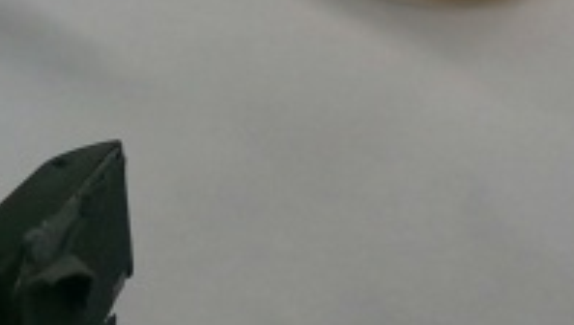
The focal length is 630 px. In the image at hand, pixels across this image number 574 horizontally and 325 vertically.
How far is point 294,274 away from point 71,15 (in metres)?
0.127

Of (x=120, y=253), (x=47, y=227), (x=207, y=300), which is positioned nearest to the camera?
(x=47, y=227)

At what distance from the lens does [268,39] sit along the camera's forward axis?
8.78 inches

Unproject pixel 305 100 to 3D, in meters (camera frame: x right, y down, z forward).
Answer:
(0.006, -0.020, 0.206)

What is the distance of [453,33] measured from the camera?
22.9cm

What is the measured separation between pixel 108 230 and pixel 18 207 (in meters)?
0.015

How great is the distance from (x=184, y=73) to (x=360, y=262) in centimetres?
8.8

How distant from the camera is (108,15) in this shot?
0.226 metres

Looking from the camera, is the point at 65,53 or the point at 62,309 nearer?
the point at 62,309

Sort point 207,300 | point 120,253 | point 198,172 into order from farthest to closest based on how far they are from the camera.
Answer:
point 198,172
point 207,300
point 120,253

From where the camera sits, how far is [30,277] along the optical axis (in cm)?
6.8

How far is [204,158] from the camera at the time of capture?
0.190 m

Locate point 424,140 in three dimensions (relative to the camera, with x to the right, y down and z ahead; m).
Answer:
(0.043, -0.007, 0.198)

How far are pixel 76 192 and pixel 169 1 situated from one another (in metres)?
0.166

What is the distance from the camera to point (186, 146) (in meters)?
0.192

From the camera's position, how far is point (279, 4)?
0.234 meters

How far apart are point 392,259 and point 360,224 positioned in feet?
0.044

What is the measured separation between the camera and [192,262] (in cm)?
16.9

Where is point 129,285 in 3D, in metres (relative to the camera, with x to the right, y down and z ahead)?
(-0.041, 0.032, 0.164)

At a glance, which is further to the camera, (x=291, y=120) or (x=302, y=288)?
(x=291, y=120)

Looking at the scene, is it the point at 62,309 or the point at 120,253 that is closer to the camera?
the point at 62,309

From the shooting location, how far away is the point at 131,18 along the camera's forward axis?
0.226m
